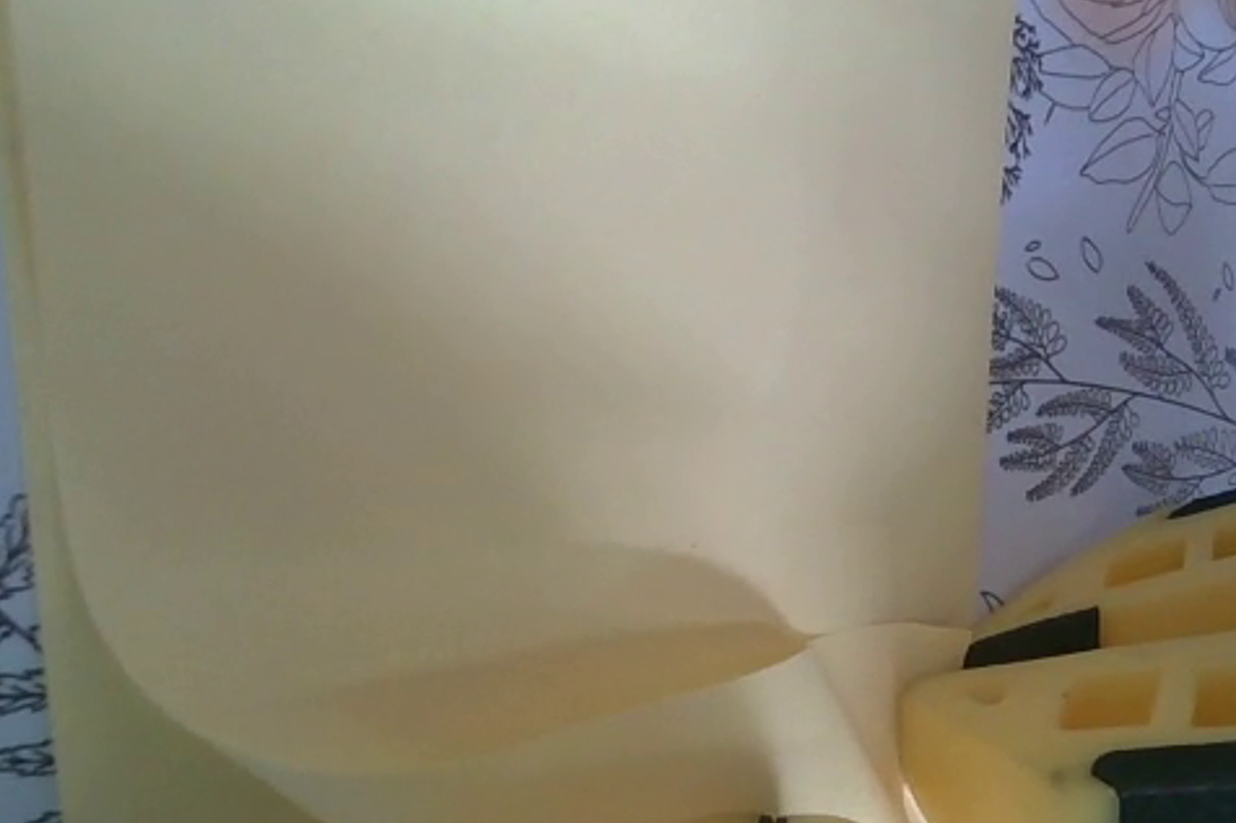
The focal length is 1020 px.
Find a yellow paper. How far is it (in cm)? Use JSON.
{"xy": [502, 237], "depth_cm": 8.6}
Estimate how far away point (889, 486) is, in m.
0.117
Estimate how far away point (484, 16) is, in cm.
8.3
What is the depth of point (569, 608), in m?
0.095
